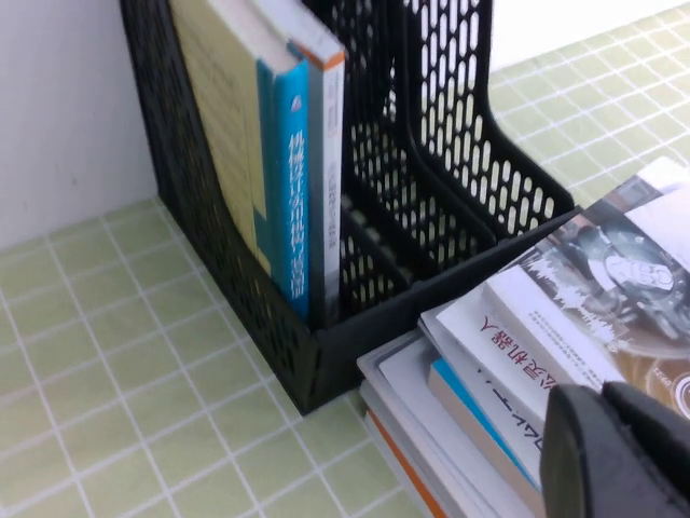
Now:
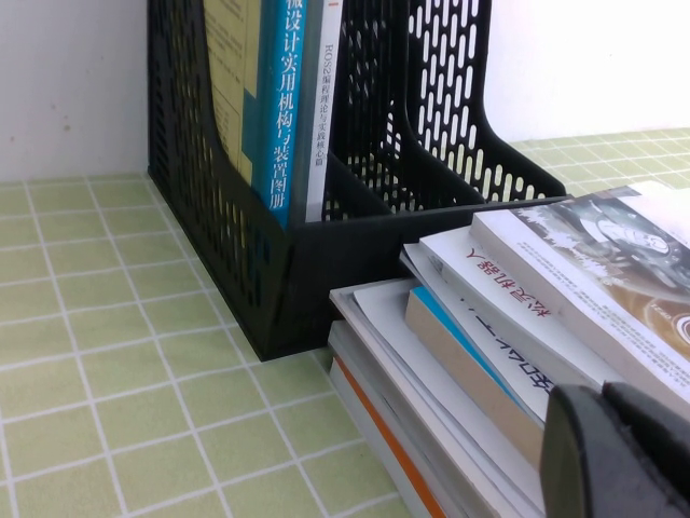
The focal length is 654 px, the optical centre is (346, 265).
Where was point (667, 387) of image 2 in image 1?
hidden
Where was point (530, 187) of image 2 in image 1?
[539, 189]
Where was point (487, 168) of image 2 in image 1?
[495, 161]
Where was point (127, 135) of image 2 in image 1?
[132, 172]
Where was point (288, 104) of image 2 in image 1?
[299, 227]
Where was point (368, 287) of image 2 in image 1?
[391, 354]
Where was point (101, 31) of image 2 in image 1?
[88, 96]
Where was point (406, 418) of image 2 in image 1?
[439, 485]
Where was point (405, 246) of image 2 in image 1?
[422, 315]
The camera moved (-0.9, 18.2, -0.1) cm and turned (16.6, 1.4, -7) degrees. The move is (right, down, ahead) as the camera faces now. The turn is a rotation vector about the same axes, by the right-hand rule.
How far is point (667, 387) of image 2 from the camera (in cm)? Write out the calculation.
In image 1: hidden, so can't triangulate
Depth ≈ 31.7 cm
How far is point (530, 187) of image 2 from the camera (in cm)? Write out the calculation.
In image 1: (539, 189)
Lens distortion: small
Without the rotation = (539, 189) rotated by (-16.6, -1.4, 7) degrees = (520, 403)
Disparity in y = 403 − 187 = 216 px
Pixels from centre = 403 − 265 = 138 px
Depth = (focal length × move down − pixels from centre × move ahead) / disparity = (654 × 18.2 − 138 × (-0.1)) / 216 = (11902.8 − (-13.8)) / 216 = 11916.6 / 216 = 55.2 cm
